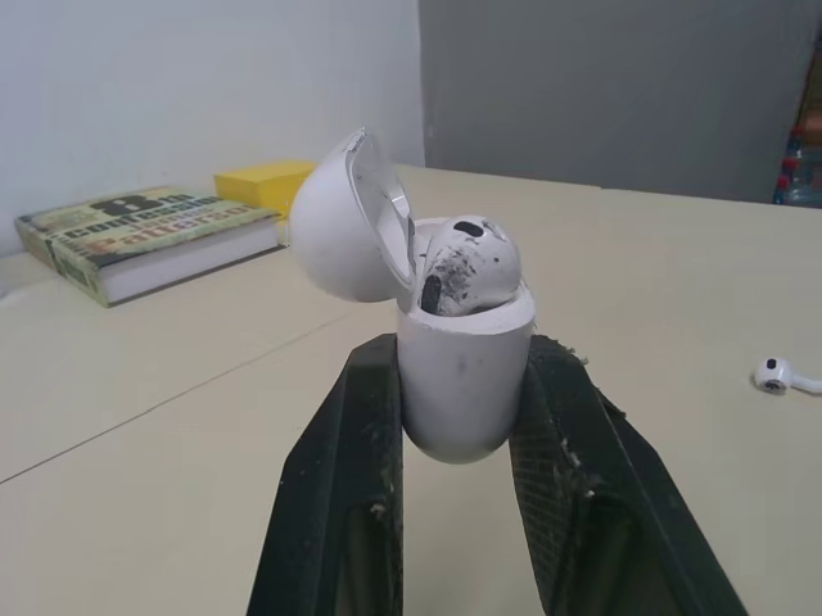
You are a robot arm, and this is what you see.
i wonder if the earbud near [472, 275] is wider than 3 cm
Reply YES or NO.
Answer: NO.
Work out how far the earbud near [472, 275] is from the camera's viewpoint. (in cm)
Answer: From the lens, the earbud near [472, 275] is about 7 cm away.
